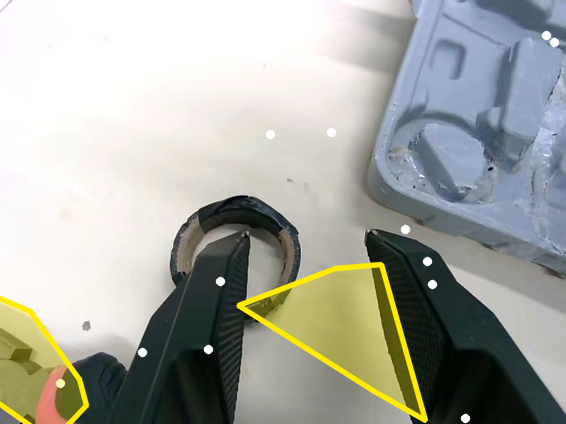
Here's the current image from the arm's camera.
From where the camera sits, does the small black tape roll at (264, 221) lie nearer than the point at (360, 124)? yes
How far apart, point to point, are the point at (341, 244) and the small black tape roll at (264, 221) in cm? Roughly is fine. 3 centimetres
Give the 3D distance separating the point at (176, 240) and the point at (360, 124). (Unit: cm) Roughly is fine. 9 centimetres
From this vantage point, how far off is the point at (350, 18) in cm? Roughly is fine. 17 centimetres
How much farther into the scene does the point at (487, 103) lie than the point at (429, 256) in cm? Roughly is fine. 7 centimetres
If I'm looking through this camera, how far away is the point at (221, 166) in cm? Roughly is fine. 14 centimetres
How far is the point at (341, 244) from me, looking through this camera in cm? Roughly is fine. 13 centimetres
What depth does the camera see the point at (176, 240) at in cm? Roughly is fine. 11 centimetres
